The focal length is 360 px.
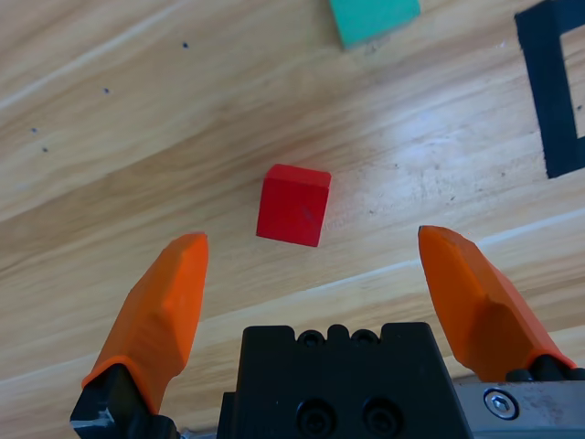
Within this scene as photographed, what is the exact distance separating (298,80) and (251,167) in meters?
0.07

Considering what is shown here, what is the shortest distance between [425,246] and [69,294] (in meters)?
0.31

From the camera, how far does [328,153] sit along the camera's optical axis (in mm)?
245

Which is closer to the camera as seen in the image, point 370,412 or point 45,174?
point 370,412

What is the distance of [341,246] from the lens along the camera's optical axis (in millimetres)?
267

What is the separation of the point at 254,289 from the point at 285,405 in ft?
0.75

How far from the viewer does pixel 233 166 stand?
0.843 feet

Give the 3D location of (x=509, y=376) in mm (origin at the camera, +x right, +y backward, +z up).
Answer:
(49, -80, -35)

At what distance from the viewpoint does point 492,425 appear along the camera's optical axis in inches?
2.61

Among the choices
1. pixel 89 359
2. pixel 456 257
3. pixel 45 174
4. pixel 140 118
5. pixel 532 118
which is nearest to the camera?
pixel 456 257

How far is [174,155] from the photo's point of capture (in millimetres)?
260

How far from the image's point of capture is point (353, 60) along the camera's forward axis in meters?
0.22

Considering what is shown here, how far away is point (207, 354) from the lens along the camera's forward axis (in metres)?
0.32

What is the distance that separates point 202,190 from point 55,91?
12.6 cm

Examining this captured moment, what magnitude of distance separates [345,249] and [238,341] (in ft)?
0.41

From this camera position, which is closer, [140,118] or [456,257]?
[456,257]

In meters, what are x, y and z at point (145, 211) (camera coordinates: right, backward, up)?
(-0.113, -0.279, 0.008)

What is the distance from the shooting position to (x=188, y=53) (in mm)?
235

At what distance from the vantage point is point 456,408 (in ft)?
0.21

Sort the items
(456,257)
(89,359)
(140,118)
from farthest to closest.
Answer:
1. (89,359)
2. (140,118)
3. (456,257)

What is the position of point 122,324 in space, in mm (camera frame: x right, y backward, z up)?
(-42, -90, -26)

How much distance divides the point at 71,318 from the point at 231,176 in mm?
209

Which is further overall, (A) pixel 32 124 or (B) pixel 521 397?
(A) pixel 32 124
